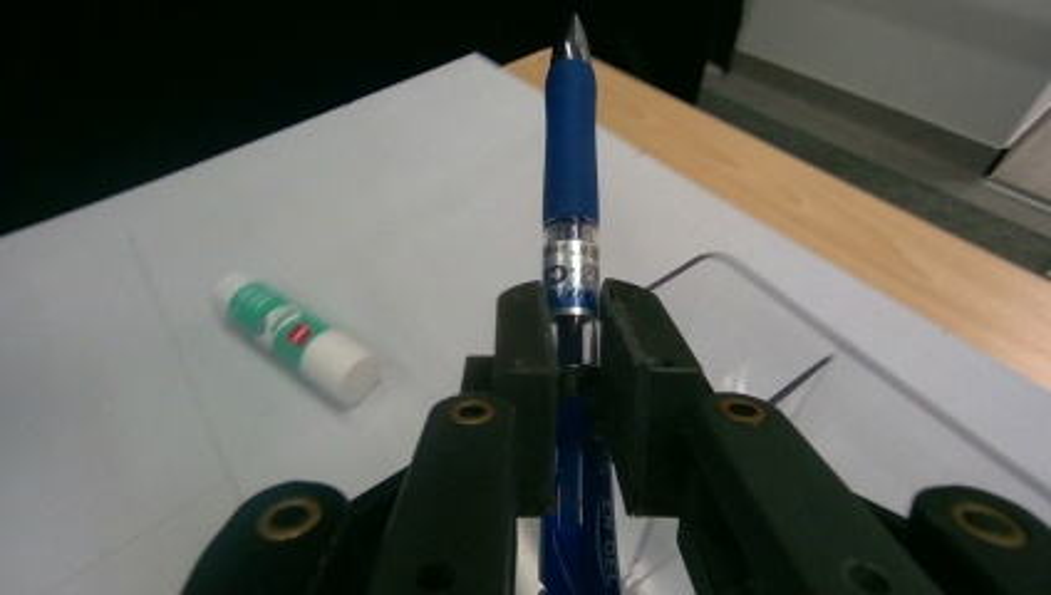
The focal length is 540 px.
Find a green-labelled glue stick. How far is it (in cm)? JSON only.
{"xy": [333, 363], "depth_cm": 23.6}
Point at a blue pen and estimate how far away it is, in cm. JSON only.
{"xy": [578, 534], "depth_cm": 7.9}
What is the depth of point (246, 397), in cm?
25.2
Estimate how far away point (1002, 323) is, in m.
0.28
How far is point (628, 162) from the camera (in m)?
0.36
